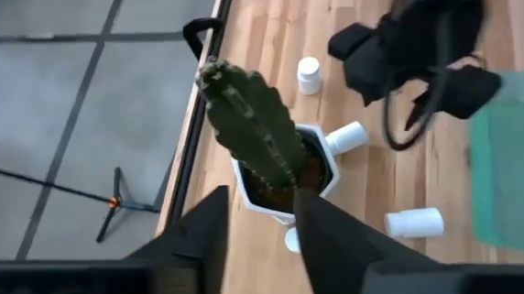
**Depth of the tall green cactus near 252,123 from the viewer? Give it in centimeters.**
The depth is 24.1 centimeters.

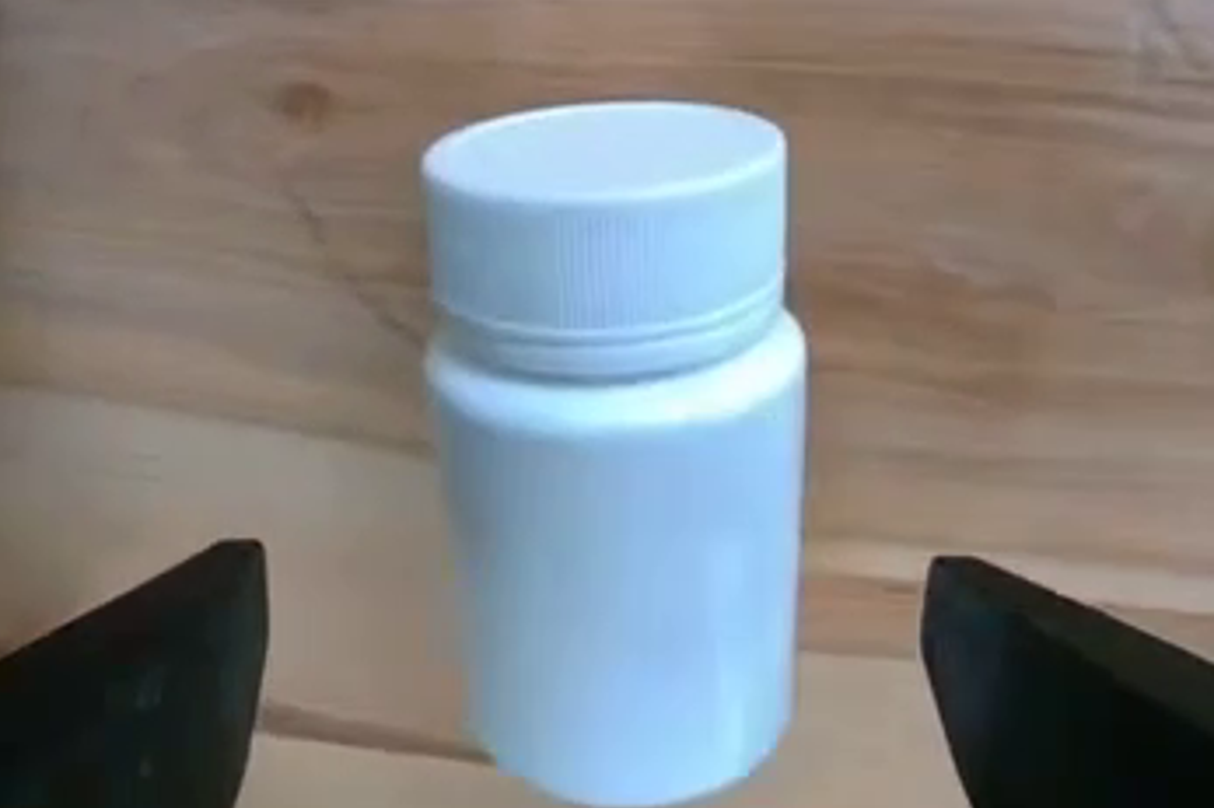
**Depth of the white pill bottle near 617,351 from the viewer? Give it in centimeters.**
The depth is 10.7 centimeters.

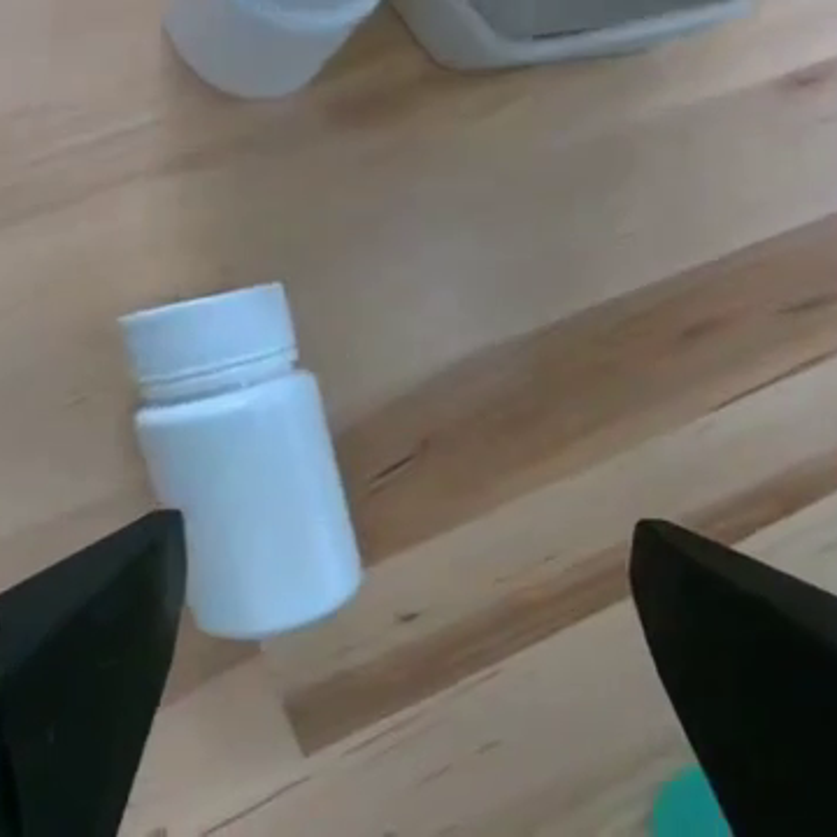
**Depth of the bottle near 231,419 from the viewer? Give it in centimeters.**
The depth is 14.9 centimeters.

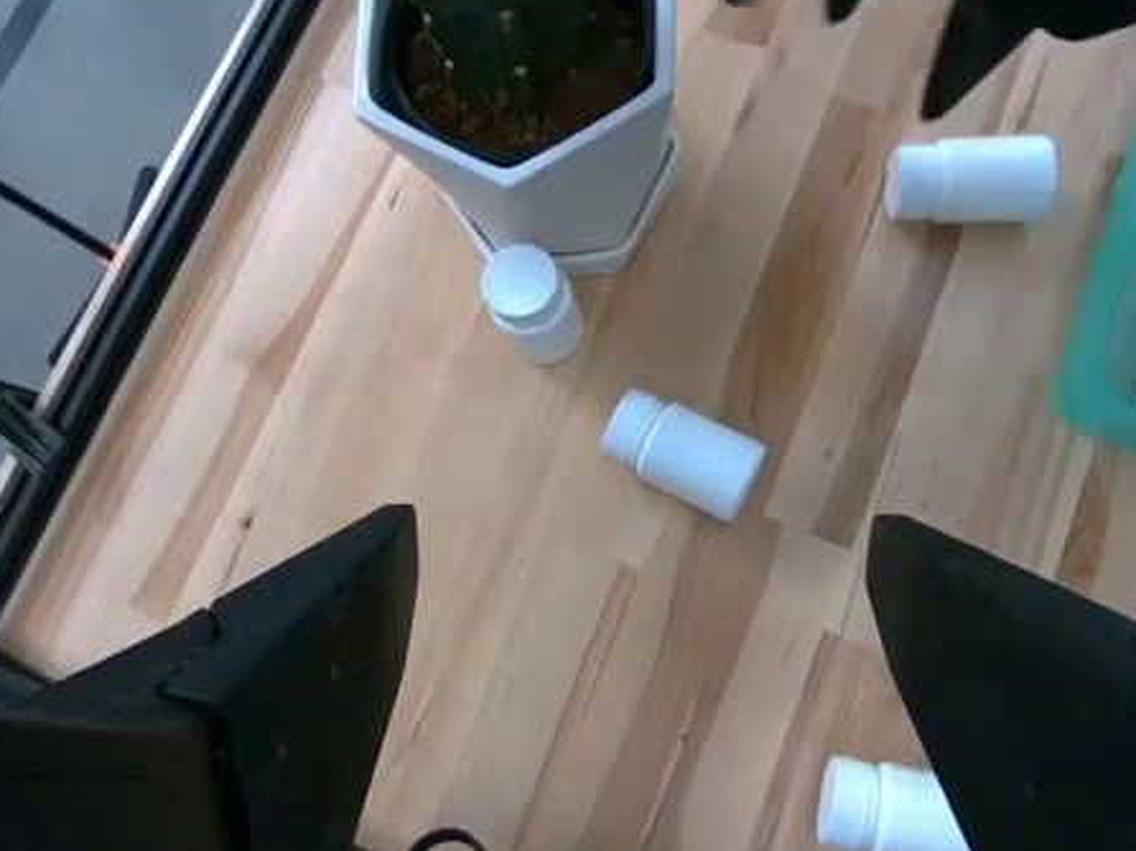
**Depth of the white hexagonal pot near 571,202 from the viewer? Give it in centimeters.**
The depth is 35.8 centimeters.

